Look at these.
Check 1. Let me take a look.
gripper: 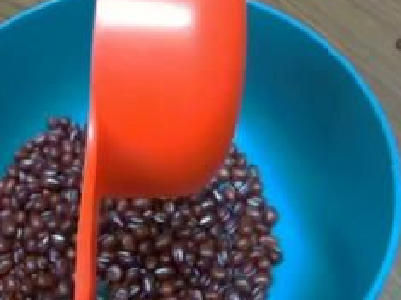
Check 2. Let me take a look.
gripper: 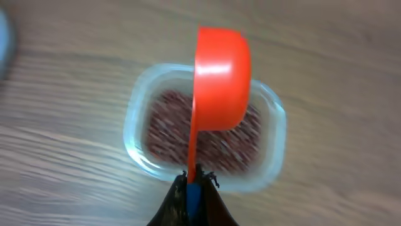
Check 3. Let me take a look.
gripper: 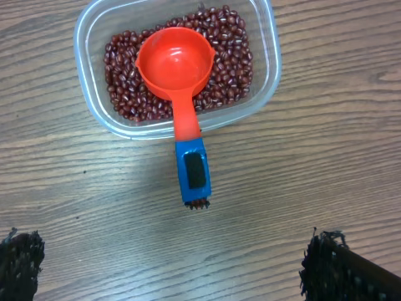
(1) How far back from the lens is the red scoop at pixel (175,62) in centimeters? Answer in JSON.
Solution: {"value_cm": 24.7}
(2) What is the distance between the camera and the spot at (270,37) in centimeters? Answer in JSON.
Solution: {"value_cm": 22.1}
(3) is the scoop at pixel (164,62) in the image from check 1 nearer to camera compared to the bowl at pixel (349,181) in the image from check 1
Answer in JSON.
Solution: {"value": true}
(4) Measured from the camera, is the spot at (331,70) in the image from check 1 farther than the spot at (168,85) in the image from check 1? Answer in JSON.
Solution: {"value": true}
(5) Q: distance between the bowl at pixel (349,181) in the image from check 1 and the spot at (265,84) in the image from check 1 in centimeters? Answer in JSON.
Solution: {"value_cm": 5.8}
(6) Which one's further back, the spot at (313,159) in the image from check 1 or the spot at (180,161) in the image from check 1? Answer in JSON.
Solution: {"value": "spot at (313,159) in the image from check 1"}
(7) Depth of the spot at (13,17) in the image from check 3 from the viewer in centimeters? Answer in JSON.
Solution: {"value_cm": 25.5}
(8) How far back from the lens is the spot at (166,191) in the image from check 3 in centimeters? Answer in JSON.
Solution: {"value_cm": 29.4}
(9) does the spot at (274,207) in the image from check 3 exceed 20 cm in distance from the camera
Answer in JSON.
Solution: {"value": true}
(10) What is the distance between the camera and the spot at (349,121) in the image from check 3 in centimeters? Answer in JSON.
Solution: {"value_cm": 31.4}
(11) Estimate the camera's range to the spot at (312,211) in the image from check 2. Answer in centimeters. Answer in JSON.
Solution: {"value_cm": 27.3}
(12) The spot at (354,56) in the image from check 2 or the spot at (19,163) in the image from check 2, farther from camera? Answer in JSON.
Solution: {"value": "spot at (354,56) in the image from check 2"}
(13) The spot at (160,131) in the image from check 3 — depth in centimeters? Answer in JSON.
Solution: {"value_cm": 21.4}
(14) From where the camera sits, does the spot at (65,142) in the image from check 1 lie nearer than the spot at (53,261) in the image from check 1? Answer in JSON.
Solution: {"value": false}
